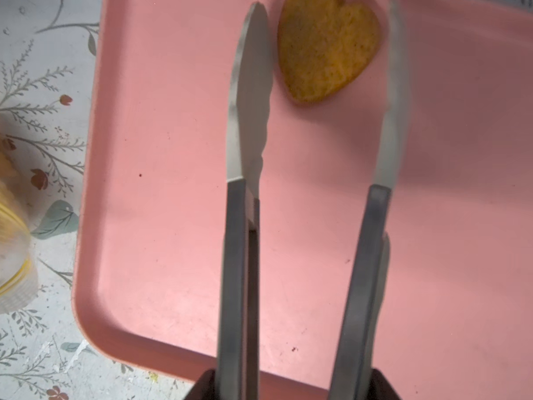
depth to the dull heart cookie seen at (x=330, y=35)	14.2 centimeters
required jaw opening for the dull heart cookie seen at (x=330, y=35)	4.6 centimeters
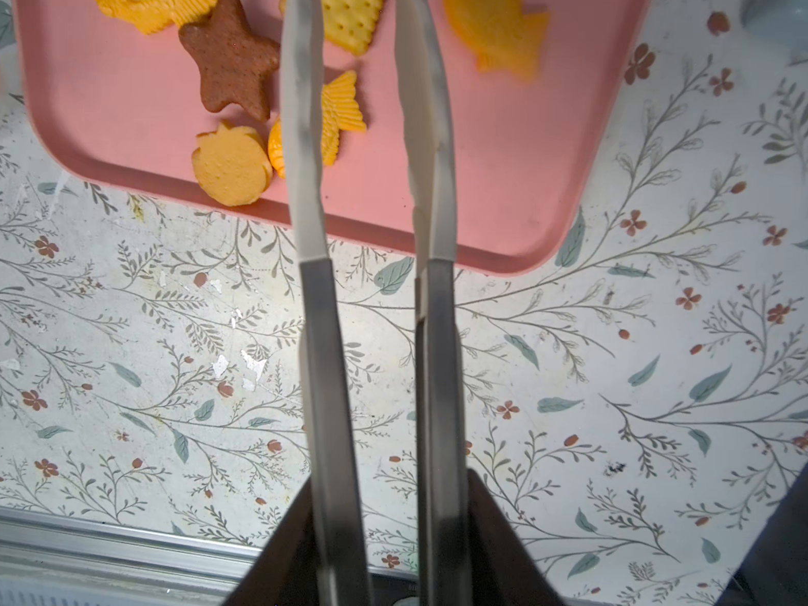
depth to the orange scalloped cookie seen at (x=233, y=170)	19.0 centimeters
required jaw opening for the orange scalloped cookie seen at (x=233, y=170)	4.1 centimeters
